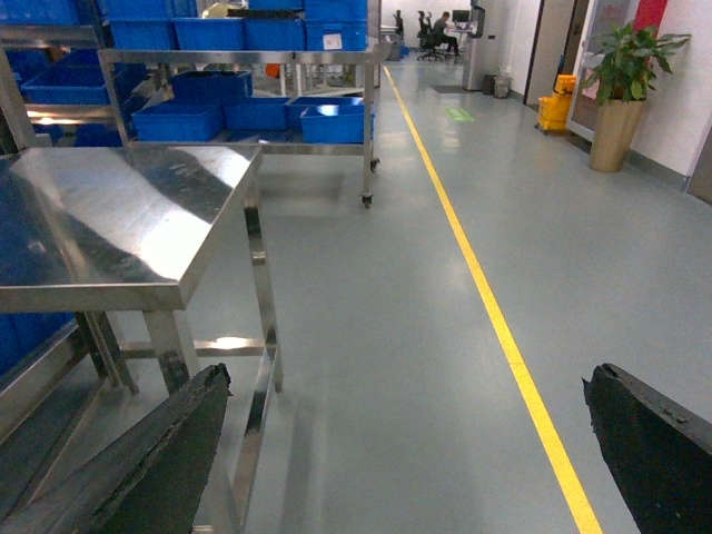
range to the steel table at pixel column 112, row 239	64.3 centimeters
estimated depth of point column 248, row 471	98.7 centimeters
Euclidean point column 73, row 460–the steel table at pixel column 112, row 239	92.4 centimeters
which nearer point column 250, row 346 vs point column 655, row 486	point column 655, row 486
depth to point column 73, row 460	123.2 centimeters
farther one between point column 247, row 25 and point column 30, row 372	point column 247, row 25
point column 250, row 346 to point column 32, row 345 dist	57.7 centimeters
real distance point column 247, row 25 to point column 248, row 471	237.4 centimeters
